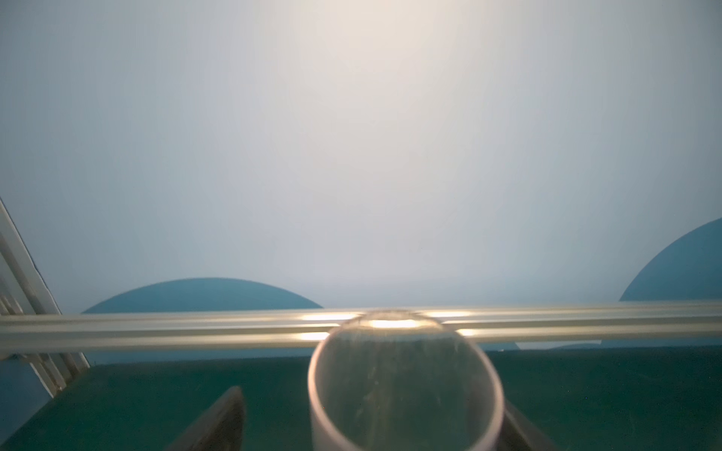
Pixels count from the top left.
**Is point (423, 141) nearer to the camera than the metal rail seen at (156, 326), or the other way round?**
point (423, 141)

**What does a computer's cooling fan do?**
It moves air through the computer to carry heat away from its parts.

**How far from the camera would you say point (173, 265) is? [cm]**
29.5

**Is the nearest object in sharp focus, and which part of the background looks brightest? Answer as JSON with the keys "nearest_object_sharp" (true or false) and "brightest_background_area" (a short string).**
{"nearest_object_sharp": false, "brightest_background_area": "top centre"}

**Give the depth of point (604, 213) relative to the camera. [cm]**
28.6

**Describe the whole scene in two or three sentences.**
A blurry, see-through object with a rounded rim sits at the bottom centre, with dark shapes on either side of it. Behind it, shiny metal bars run across the view above a dark green area. The background is a pale wall with blue curved shapes on it.

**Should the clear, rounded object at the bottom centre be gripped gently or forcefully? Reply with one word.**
Gently

